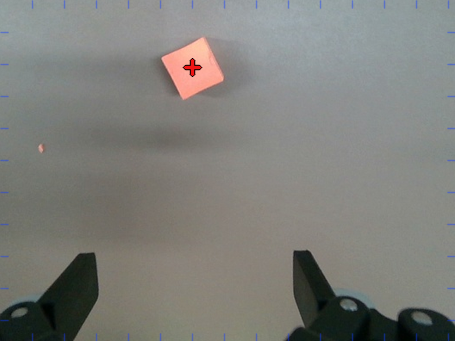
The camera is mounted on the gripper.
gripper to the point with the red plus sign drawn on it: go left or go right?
left
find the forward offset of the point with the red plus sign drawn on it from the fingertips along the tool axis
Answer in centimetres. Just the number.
29.0
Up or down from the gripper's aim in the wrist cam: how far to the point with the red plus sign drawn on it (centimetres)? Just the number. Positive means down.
-11.6
